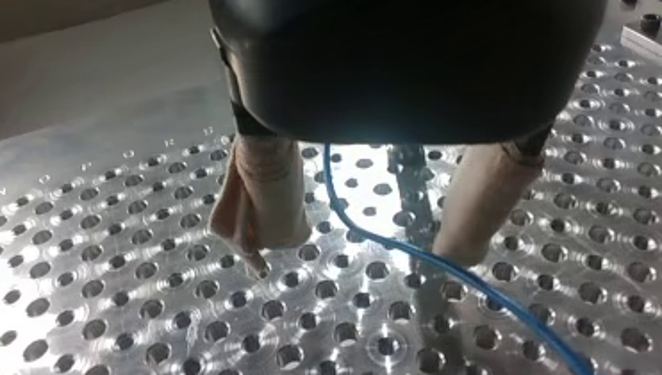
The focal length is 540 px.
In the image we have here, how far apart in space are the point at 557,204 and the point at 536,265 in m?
0.034

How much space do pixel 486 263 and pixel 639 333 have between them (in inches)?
2.03

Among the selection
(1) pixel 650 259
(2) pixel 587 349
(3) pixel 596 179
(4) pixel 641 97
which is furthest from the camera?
(4) pixel 641 97

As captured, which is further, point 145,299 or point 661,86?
point 661,86

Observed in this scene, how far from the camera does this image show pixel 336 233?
21.3 cm

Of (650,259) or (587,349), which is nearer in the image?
(587,349)

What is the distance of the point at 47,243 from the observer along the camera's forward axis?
23.0 centimetres

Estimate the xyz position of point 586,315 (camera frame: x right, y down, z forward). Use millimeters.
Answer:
(82, 41, 172)

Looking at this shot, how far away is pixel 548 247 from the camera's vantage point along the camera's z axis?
7.65 inches

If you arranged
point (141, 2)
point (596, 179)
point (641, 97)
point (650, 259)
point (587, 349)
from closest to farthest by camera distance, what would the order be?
point (587, 349) < point (650, 259) < point (596, 179) < point (641, 97) < point (141, 2)

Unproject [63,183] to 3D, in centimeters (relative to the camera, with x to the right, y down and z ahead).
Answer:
(-12.6, -0.2, 26.1)

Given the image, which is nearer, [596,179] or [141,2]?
[596,179]

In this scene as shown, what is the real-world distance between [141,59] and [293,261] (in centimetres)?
186.3

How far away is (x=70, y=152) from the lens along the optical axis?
0.918 feet

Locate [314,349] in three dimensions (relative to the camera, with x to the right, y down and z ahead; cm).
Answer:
(-0.5, 5.2, 17.5)

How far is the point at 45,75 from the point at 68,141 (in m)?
1.835

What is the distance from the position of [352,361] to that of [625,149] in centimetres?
15.0

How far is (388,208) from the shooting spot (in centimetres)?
22.1

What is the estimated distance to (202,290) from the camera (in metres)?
0.202

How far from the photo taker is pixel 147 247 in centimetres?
22.1

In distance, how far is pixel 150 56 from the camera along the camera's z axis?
191.0 cm

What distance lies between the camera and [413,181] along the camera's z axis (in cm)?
23.1

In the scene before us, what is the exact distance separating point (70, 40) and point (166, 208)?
214.1 cm
